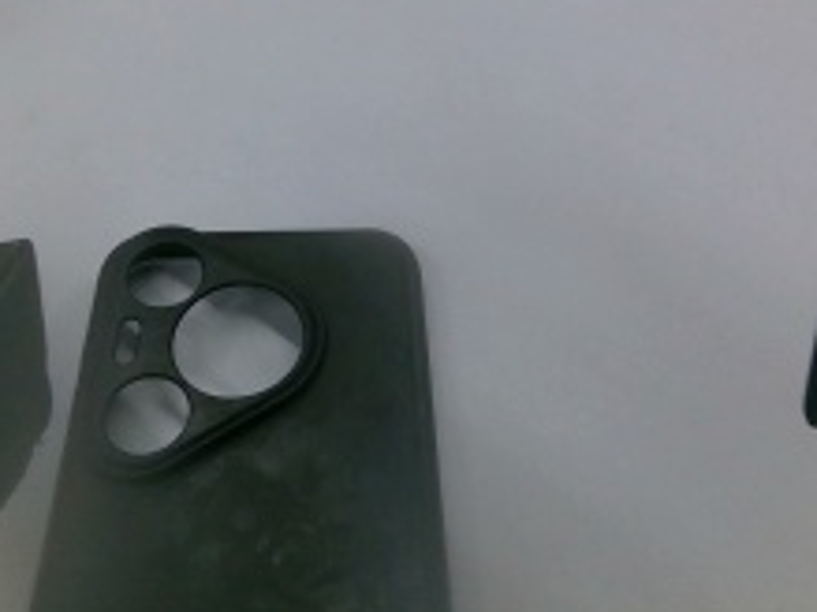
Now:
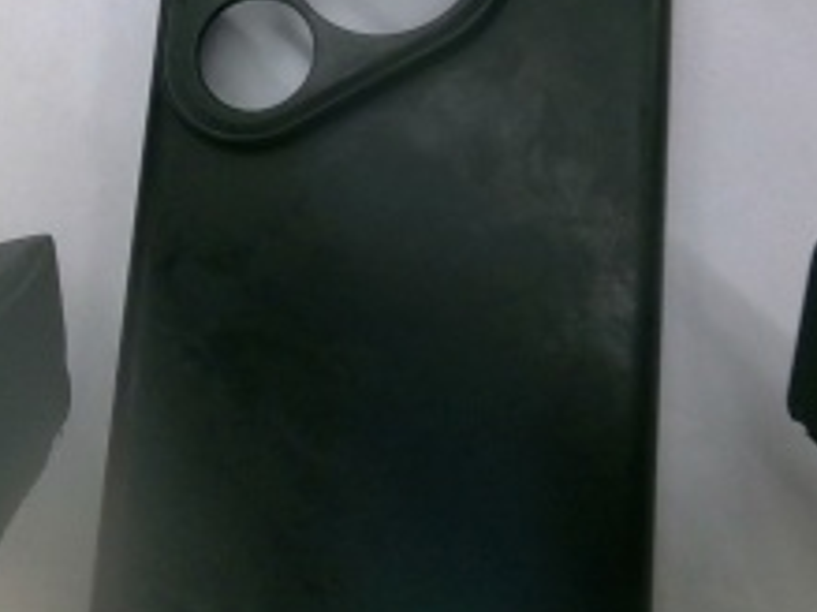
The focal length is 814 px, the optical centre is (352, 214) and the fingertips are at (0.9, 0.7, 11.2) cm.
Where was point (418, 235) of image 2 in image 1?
[264, 538]
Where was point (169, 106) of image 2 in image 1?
[78, 454]
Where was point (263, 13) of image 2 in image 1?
[151, 393]
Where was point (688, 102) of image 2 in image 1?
[452, 439]
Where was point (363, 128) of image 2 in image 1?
[223, 462]
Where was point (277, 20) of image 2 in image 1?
[161, 398]
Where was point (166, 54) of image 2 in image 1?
[77, 419]
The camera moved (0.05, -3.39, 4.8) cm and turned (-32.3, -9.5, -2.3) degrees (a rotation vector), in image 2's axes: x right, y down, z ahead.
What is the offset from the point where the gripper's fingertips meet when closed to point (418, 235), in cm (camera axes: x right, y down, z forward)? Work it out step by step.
Same point in image 1: (264, 538)
Lens distortion: small
Corrected for the turn = (264, 538) rotated by (32.3, 9.5, 2.3) degrees = (401, 60)
Shift in y = 60 − 235 = -175 px
Pixels from centre = 60 − 214 = -154 px
Depth = (focal length × move down − pixels from centre × move ahead) / shift = (814 × (-3.39) − (-154) × 4.8) / (-175) = (-2759.46 − (-739.2)) / (-175) = -2020.26 / (-175) = 11.5 cm
Right of the camera = (x − centre x) × depth / focal length = (418 − 352) × 11.5 / 814 = 0.9 cm
Down from the camera = (y − centre y) × depth / focal length = (235 − 214) × 11.5 / 814 = 0.3 cm
From the fingertips = (right, down, depth) − fingertips = (0.9, 0.3, 11.5) − (0.9, 0.7, 11.2) = (0.0, -0.4, 0.3) cm
Between the fingers? yes
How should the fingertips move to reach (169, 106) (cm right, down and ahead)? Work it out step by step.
Same point in image 1: (78, 454)
Lens distortion: small
Corrected for the turn = (78, 454) rotated by (32.3, 9.5, 2.3) degrees = (225, -27)
Shift in y = -27 − 106 = -133 px
Pixels from centre = -27 − 214 = -241 px
Depth = (focal length × move down − pixels from centre × move ahead) / shift = (814 × (-3.39) − (-241) × 4.8) / (-133) = (-2759.46 − (-1156.8)) / (-133) = -1602.66 / (-133) = 12.1 cm
Right of the camera = (x − centre x) × depth / focal length = (169 − 352) × 12.1 / 814 = -2.7 cm
Down from the camera = (y − centre y) × depth / focal length = (106 − 214) × 12.1 / 814 = -1.6 cm
From the fingertips = (right, down, depth) − fingertips = (-2.7, -1.6, 12.1) − (0.9, 0.7, 11.2) = (-3.6, -2.3, 0.9) cm
Between the fingers? no
